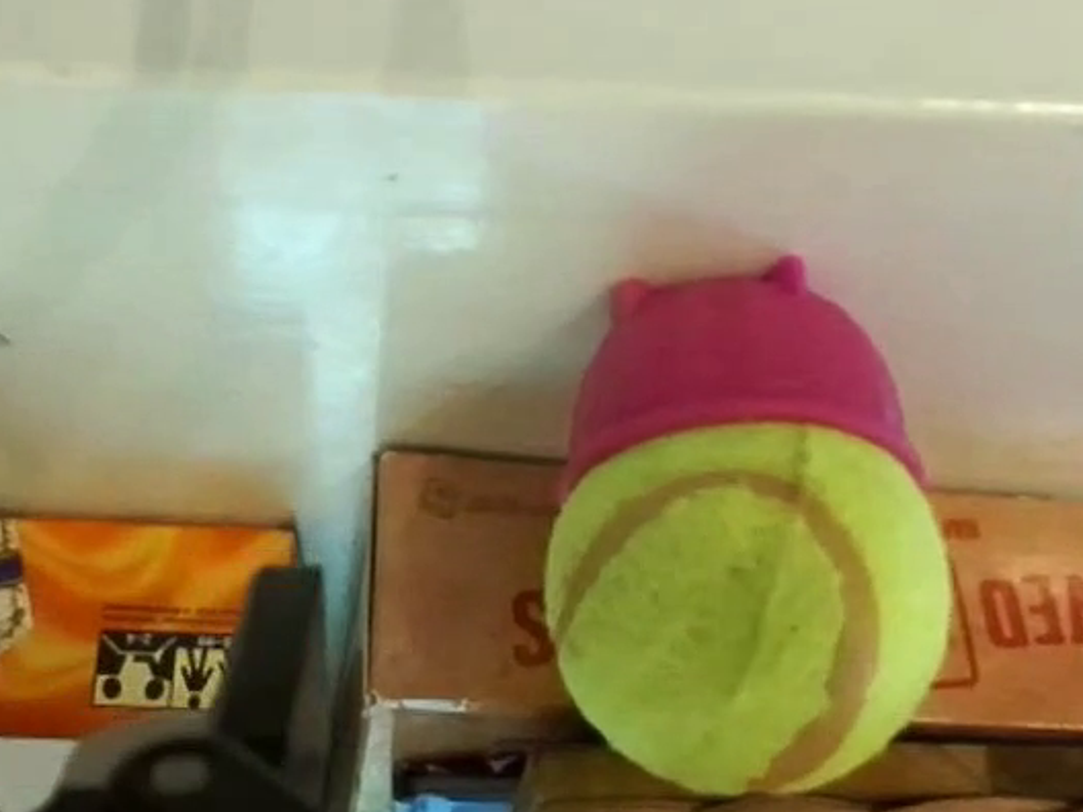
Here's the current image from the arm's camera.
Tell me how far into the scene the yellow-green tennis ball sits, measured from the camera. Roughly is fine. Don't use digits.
Two hundred twenty-one millimetres.
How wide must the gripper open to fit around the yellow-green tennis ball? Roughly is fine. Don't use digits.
Sixty-one millimetres.
